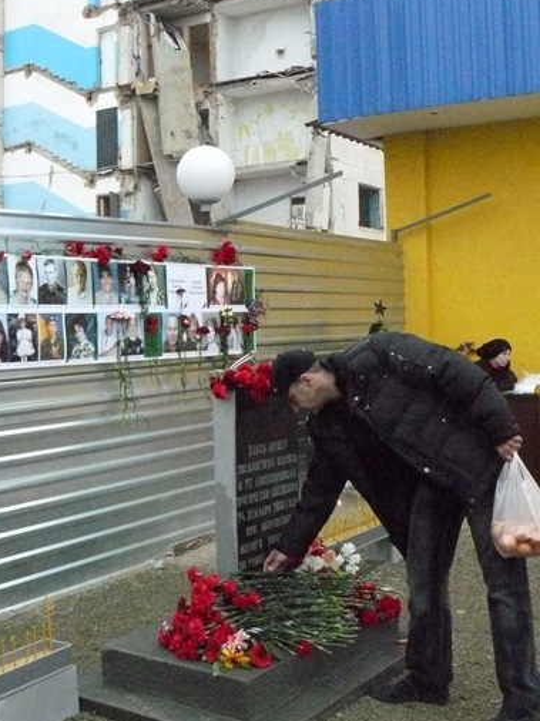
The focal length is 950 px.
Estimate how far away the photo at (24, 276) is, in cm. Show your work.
Edge pixels: (24, 253), (26, 306)
Real size ≈ 27.8 cm
Size in the image = √((26 − 24)² + (306 − 253)²) = 53 px
Depth = focal length × real size / size in the image = 950 × 27.8 / 53 = 498.3 cm
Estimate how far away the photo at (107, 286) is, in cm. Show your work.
Edge pixels: (104, 265), (107, 306)
Real size ≈ 23.4 cm
Size in the image = √((107 − 104)² + (306 − 265)²) = 41 px
Depth = focal length × real size / size in the image = 950 × 23.4 / 41 = 542.2 cm
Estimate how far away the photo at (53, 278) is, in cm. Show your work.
Edge pixels: (51, 257), (52, 305)
Real size ≈ 26.2 cm
Size in the image = √((52 − 51)² + (305 − 257)²) = 48 px
Depth = focal length × real size / size in the image = 950 × 26.2 / 48 = 518.5 cm
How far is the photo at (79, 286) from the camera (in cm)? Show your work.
Edge pixels: (78, 259), (80, 307)
Real size ≈ 27.0 cm
Size in the image = √((80 − 78)² + (307 − 259)²) = 48 px
Depth = focal length × real size / size in the image = 950 × 27.0 / 48 = 534.4 cm
